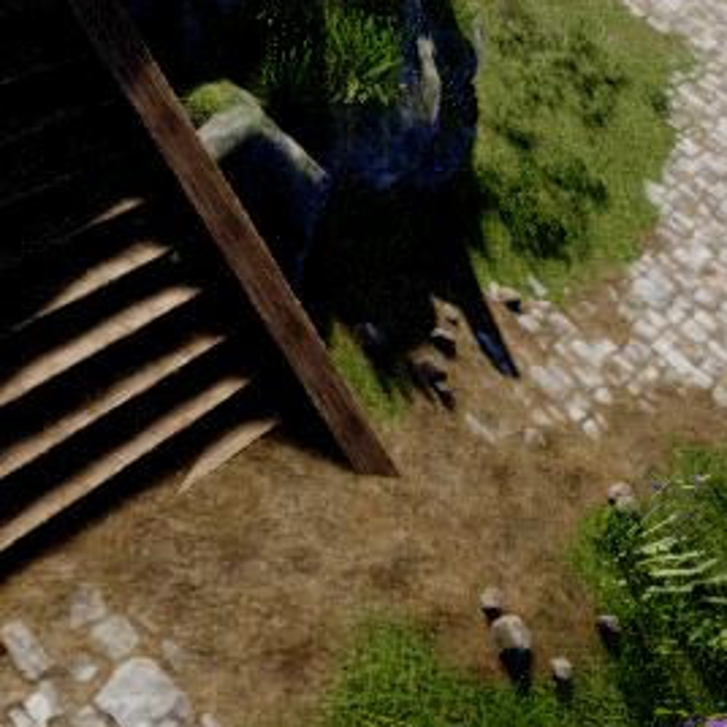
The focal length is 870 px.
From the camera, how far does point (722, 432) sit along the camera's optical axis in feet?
33.7

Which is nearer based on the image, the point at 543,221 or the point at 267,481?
the point at 267,481

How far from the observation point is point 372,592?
6.25m

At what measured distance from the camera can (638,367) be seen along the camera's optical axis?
10571mm

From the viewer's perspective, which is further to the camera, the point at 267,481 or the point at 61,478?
the point at 267,481

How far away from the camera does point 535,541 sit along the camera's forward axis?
7.58 metres

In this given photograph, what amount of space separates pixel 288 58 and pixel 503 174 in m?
5.08

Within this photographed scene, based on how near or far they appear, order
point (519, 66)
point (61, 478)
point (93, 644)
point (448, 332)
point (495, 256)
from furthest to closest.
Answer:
point (519, 66) > point (495, 256) > point (448, 332) > point (61, 478) > point (93, 644)

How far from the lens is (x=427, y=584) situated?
653cm

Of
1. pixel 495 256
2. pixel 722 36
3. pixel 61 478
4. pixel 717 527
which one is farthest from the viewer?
pixel 722 36

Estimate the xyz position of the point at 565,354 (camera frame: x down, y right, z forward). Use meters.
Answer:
(-0.12, 2.42, 10.29)

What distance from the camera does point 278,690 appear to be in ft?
18.5

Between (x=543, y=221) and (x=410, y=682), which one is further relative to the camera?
(x=543, y=221)

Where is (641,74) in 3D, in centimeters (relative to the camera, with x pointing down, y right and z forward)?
(-501, 483, 1478)

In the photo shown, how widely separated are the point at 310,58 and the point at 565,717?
19.7ft

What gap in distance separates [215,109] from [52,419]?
2.98 m

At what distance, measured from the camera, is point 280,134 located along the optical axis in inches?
279

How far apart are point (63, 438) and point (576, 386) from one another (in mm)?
6027

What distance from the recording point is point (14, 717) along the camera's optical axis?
5082mm

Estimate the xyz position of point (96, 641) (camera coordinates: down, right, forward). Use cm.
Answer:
(171, -164, 544)

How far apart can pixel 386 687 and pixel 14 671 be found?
7.68 ft

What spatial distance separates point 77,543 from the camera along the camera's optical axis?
5755 mm

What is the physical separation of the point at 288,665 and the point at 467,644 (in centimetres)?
145
